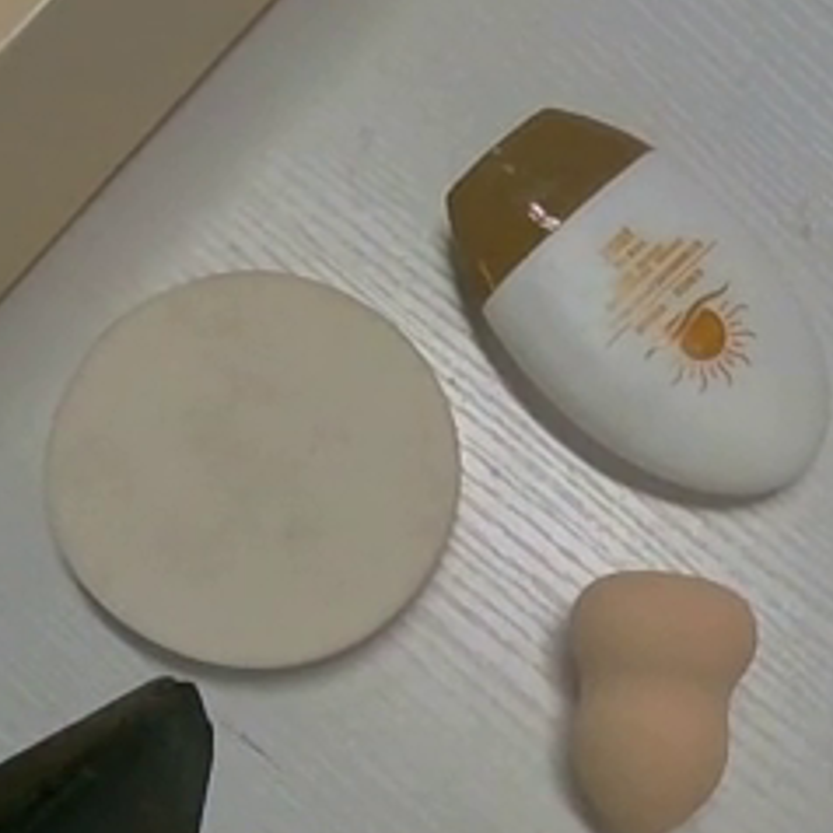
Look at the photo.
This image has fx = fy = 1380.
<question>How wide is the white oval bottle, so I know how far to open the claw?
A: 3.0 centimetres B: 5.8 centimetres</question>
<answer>B</answer>
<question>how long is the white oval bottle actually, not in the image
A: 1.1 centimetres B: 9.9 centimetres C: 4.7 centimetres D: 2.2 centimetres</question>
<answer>B</answer>
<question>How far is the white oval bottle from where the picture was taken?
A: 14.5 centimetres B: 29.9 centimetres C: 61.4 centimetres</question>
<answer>B</answer>
